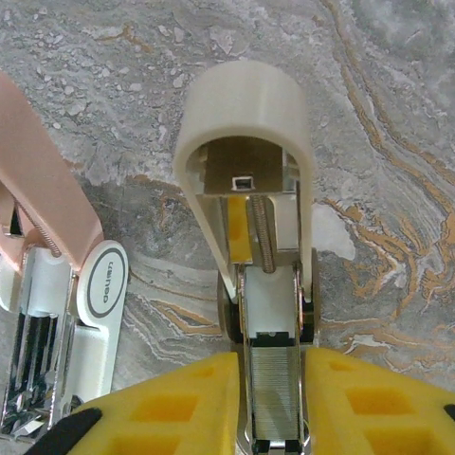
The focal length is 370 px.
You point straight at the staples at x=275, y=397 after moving 0.001 m right and 0.014 m down.
